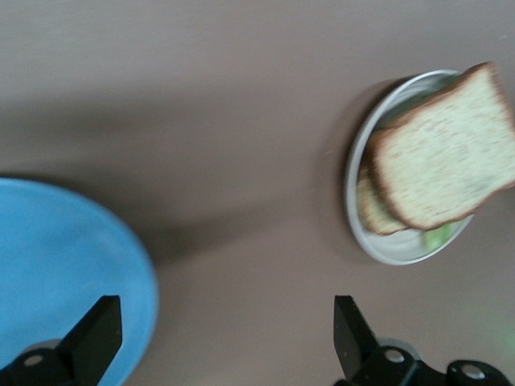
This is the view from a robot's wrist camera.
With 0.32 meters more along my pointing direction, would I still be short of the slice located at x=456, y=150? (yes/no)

No

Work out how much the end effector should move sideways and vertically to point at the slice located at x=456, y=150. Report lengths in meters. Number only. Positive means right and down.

[0.202, -0.062]

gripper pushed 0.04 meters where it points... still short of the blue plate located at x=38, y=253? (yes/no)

Yes

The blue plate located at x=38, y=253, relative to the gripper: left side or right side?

left

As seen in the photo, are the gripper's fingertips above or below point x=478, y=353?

Above

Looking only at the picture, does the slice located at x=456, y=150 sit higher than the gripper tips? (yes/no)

Yes

